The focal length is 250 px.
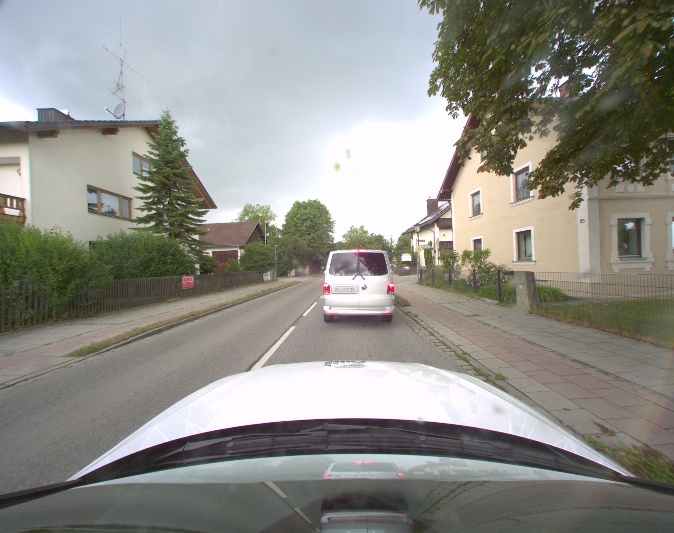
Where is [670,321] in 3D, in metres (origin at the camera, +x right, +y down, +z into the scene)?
(6.64, 1.12, 5.09)

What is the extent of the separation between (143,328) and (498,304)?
10157 millimetres

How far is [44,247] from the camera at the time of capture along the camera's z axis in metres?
6.65

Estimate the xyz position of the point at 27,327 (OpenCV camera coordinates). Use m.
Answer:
(-7.58, 1.49, 6.08)

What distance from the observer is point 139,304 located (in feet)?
30.6

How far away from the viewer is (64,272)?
264 inches

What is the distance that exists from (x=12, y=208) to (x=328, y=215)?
4330 centimetres

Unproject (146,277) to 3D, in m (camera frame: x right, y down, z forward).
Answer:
(-8.43, 0.52, 10.87)

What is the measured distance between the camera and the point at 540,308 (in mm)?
6696

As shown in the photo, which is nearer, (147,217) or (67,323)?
(67,323)

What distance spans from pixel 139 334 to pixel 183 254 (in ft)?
25.2

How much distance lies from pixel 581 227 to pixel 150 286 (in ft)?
52.9

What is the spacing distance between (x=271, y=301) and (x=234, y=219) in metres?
40.6

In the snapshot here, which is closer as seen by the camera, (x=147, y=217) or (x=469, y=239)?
(x=147, y=217)

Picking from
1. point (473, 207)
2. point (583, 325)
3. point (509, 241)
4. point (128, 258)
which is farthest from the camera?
point (473, 207)

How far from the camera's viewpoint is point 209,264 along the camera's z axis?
15.3m

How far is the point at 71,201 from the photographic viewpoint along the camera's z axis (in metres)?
11.3

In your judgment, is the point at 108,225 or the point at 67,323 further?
the point at 108,225

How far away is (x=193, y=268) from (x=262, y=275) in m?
9.80

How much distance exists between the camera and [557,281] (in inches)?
388

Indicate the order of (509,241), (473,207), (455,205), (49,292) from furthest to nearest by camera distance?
1. (455,205)
2. (473,207)
3. (509,241)
4. (49,292)

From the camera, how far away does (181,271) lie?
1213cm

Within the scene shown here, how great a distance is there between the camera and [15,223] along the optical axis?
8607 millimetres
